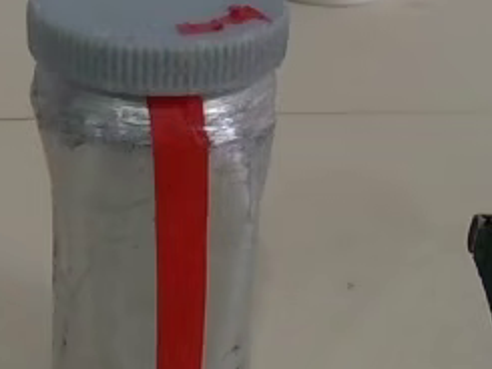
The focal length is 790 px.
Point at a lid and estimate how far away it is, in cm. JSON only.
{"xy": [135, 25], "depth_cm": 12.7}
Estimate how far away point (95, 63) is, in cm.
12.3
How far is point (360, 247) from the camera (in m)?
0.24
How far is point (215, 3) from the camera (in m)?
0.14
